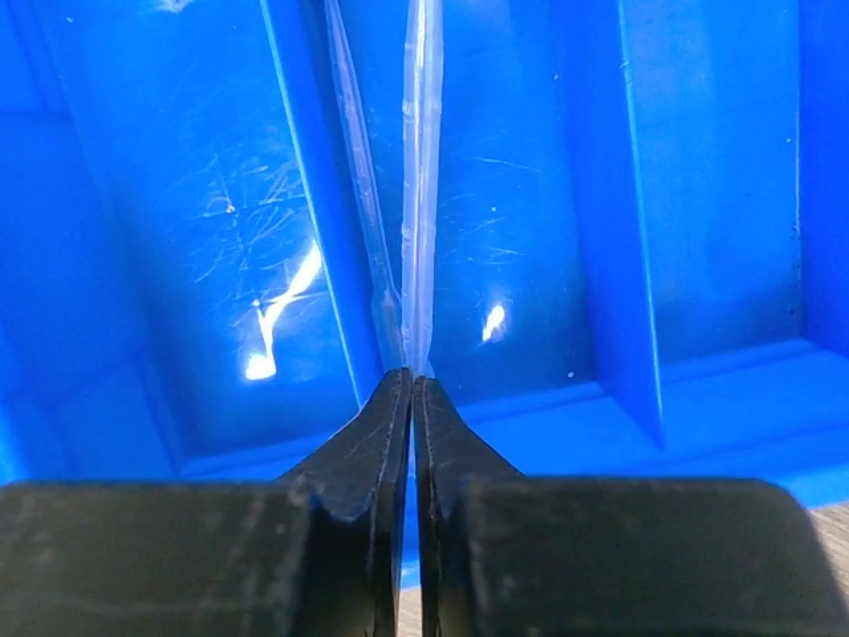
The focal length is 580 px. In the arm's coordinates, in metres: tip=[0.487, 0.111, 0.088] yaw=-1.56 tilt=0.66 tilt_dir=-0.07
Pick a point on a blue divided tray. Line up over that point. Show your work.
Blue divided tray: at (709, 301)
Where the gripper would land: (402, 331)
Error right in the image ≈ 0.115 m
Error up in the image ≈ 0.009 m
Image right, in the arm's axes = (cos(yaw), sin(yaw)) = (cos(-1.56), sin(-1.56)) = (0.011, -1.000)
Image up, in the arm's axes = (-sin(yaw), cos(yaw)) = (1.000, 0.011)
Move = error right × image right + error up × image up = 0.115 × (0.011, -1.000) + 0.009 × (1.000, 0.011) = (0.010, -0.115) m
New position = tip + move = (0.487, 0.111) + (0.010, -0.115) = (0.497, -0.004) m
Length of the move = √(0.010² + (-0.115)²) = 0.115 m
Already lined up (within 0.02 m)? 0.115 ≥ 0.02, so no
